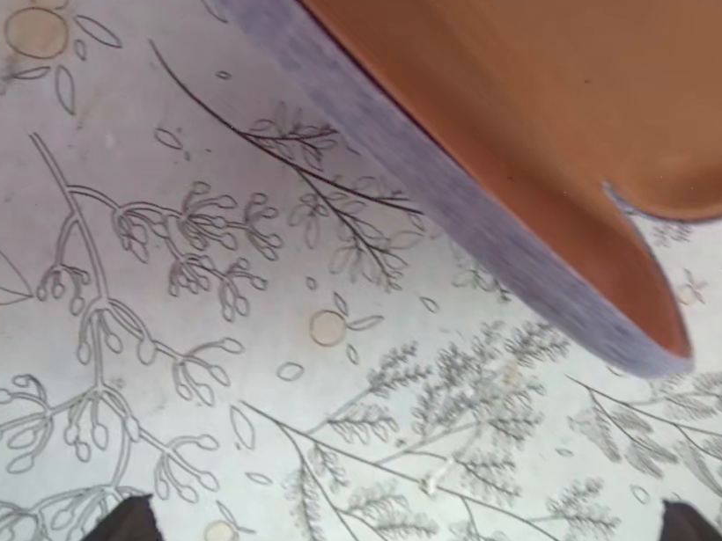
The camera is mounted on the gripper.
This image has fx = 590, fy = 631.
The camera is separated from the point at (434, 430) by 168 millimetres.
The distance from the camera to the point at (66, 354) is 152 millimetres.
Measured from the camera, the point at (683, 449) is 181 millimetres away.
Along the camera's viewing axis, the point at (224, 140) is 148 millimetres out.
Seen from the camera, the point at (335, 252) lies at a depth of 157 millimetres.
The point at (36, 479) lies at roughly 156 millimetres from the camera.
